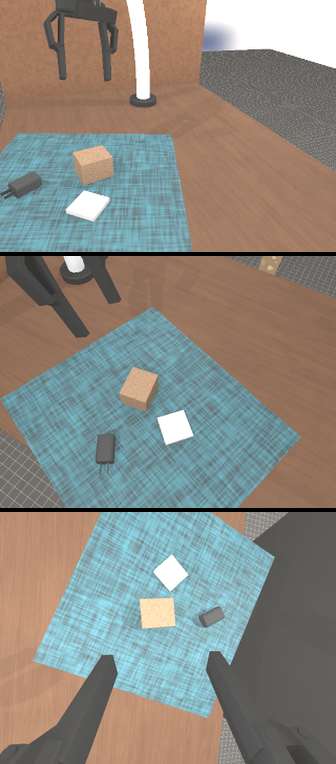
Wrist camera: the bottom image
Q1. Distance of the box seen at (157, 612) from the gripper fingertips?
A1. 0.149 metres

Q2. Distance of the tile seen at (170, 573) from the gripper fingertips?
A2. 0.237 metres

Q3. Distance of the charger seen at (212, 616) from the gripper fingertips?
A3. 0.216 metres

